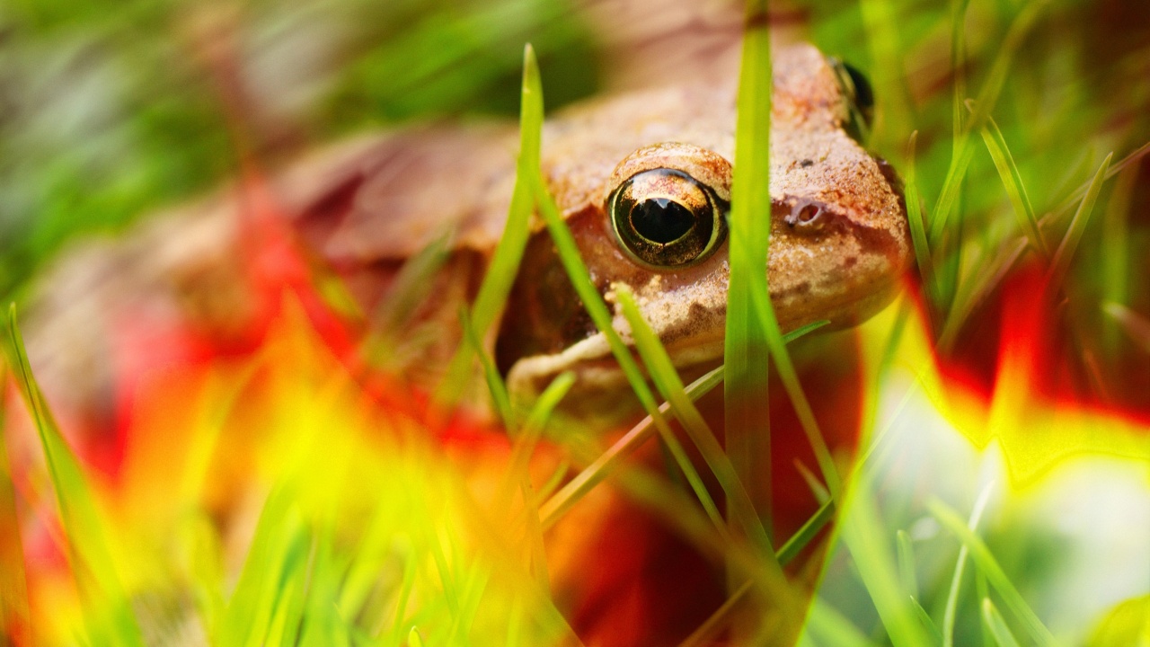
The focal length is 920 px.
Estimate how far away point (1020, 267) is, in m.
0.046
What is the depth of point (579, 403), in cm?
5.7
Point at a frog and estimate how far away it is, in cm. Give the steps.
Position in the image: (598, 208)
Edge pixels: (32, 311), (895, 187)
Apparent size = √((895 - 32)² + (311 - 187)²) = 872 px
Actual size ≈ 5.5 cm
Depth = focal length × actual size / apparent size = 920 × 5.5 / 872 = 5.8 cm
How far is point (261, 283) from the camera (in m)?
0.076
